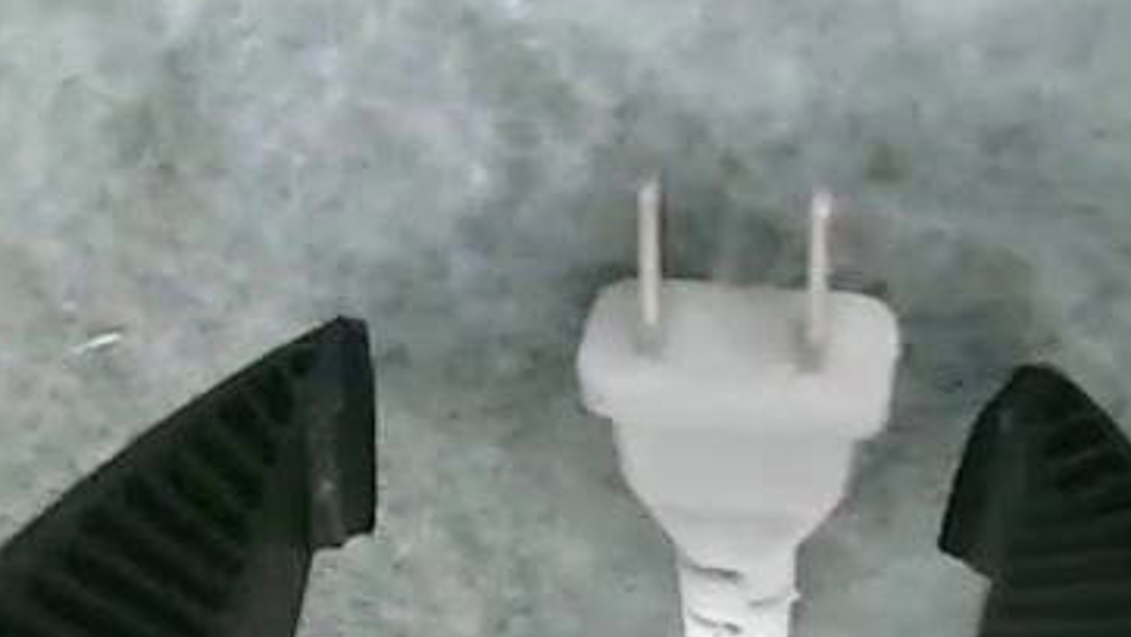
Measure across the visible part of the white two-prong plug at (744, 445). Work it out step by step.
True size ≈ 2.5 cm
Edge pixels: (634, 492), (896, 381)
Apparent size = √((896 − 634)² + (492 − 381)²) = 285 px
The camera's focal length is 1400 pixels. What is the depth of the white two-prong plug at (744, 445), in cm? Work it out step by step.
Depth = focal length × true size ÷ apparent size = 1400 × 2.5 ÷ 285 = 12.3 cm
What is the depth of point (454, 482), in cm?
13.2
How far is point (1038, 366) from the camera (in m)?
0.120
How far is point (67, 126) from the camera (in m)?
0.118
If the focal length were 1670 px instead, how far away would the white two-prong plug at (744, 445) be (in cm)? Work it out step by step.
Depth = focal length × true size ÷ apparent size = 1670 × 2.5 ÷ 285 = 14.6 cm
